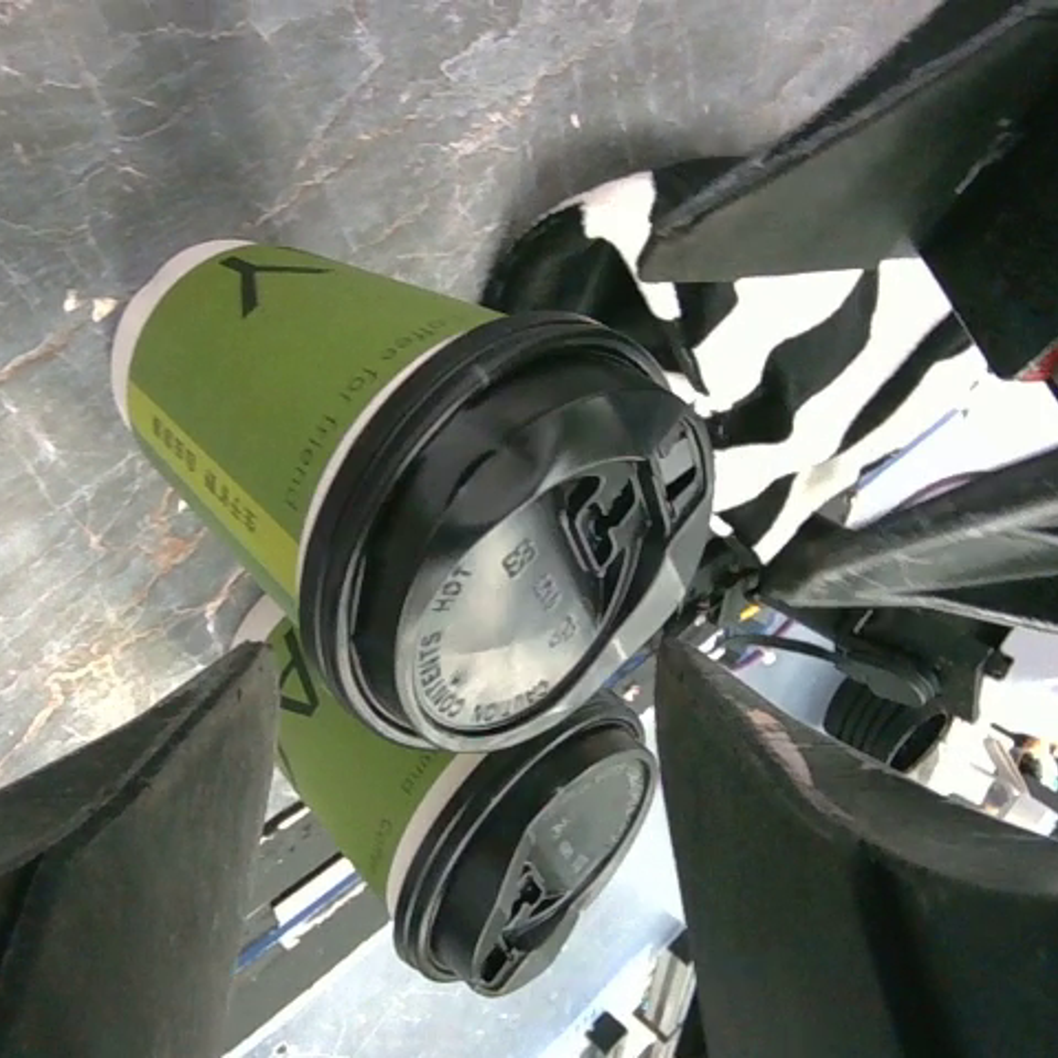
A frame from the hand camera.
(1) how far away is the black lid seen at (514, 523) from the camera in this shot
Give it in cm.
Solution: 16.0 cm
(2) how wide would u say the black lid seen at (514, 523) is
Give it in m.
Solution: 0.080 m
